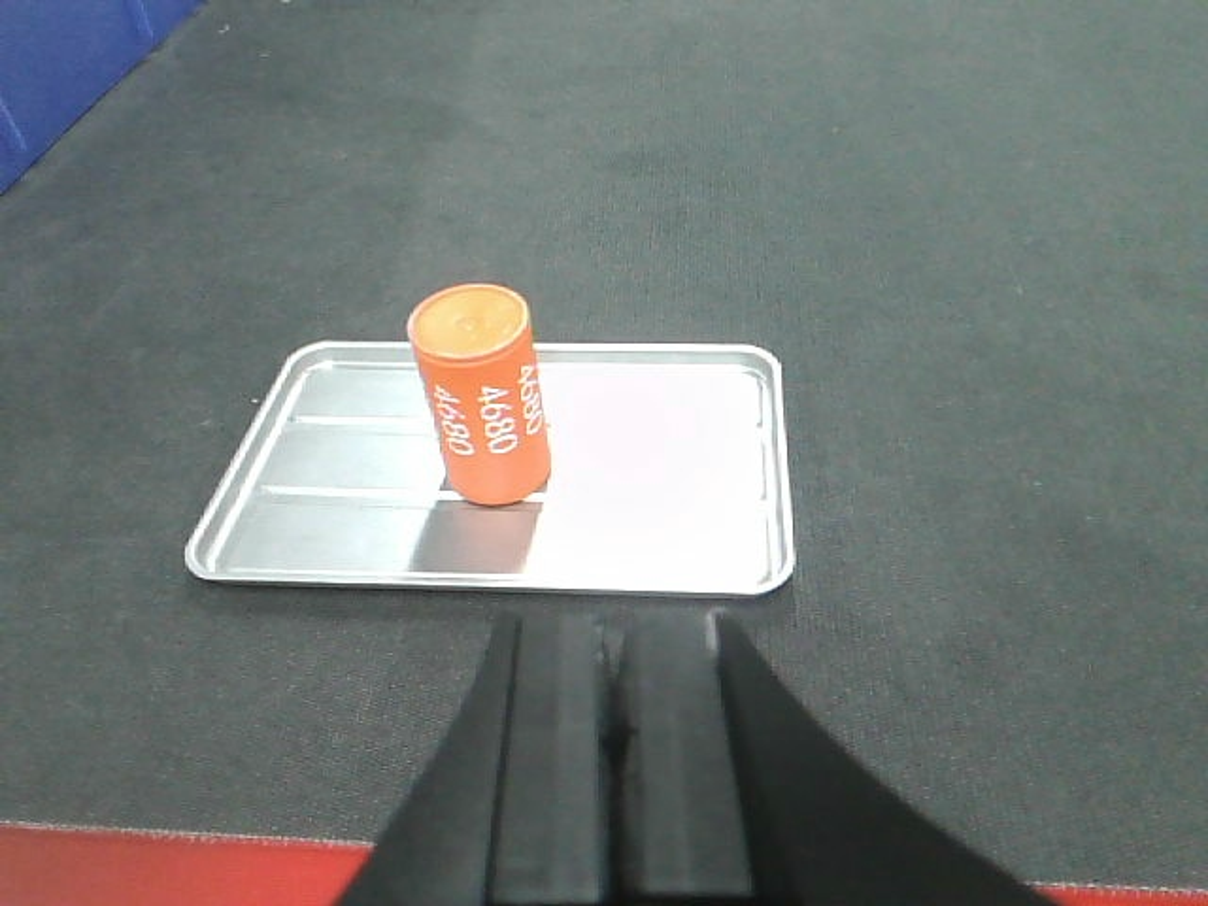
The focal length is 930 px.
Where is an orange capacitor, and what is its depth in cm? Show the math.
Location: (472, 329)
Endpoints: (463, 286), (496, 504)
Span in the image = sqrt((496 - 463)**2 + (504 - 286)**2) = 220 px
Physical span ~ 9.0 cm
Depth = focal length * physical span / span in the image = 930 * 9.0 / 220 = 38.0 cm
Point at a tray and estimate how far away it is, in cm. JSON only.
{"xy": [665, 499], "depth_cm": 38.7}
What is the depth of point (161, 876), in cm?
28.8
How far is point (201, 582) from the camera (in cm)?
36.9
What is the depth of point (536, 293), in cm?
49.7
